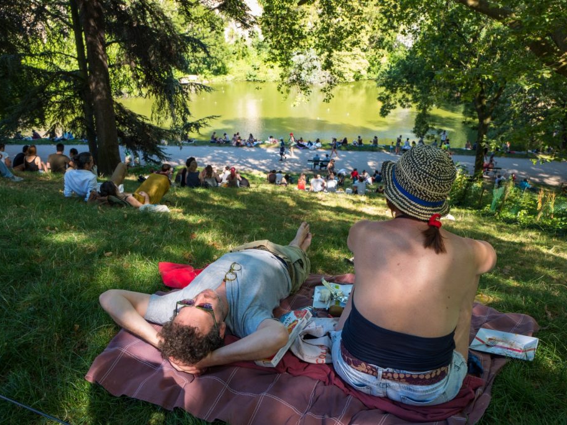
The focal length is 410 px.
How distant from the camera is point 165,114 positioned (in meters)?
15.0

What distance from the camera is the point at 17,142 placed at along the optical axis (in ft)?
82.8

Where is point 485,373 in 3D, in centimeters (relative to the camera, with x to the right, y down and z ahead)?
(143, 114, 289)

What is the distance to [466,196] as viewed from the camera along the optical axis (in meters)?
14.4

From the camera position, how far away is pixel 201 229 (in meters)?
5.72

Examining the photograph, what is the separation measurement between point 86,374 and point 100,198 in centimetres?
463

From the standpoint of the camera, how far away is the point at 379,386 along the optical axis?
7.99ft

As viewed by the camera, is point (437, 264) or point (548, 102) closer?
point (437, 264)

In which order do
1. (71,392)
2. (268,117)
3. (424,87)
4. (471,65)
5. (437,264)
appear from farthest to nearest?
1. (268,117)
2. (424,87)
3. (471,65)
4. (71,392)
5. (437,264)

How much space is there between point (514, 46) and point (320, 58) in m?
7.18

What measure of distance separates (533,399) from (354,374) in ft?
4.01

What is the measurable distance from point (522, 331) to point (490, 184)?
20.1 metres

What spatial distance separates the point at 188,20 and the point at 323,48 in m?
4.90

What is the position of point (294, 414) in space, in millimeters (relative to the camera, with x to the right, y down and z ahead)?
(65, 1235, 2494)

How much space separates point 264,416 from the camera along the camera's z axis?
2485 millimetres

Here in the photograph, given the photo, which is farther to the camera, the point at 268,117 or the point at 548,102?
the point at 268,117

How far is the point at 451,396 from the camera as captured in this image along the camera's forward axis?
247cm

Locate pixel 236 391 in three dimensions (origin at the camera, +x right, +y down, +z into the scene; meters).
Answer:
(-0.31, 1.17, 2.69)

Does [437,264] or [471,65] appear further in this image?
[471,65]

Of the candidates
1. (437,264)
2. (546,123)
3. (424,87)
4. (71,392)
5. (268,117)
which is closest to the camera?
(437,264)

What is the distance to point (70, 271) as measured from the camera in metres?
3.87

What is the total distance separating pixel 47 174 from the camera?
10.6 m

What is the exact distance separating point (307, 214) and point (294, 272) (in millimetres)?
4944
